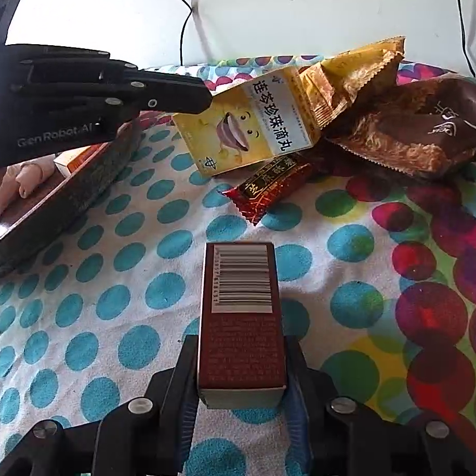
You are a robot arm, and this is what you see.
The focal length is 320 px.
How far should the jaws open to grab the dark red candy bar at x=285, y=174?
22 mm
For this photo, is the yellow box at x=261, y=118 or the red-and-cream box at x=241, y=367 closer to the camera?
The red-and-cream box
Let me know the depth of the dark red candy bar at x=285, y=174.
183 mm
Tell me how far it is between the dark red candy bar at x=285, y=174 and the yellow box at x=261, y=118.
37 mm
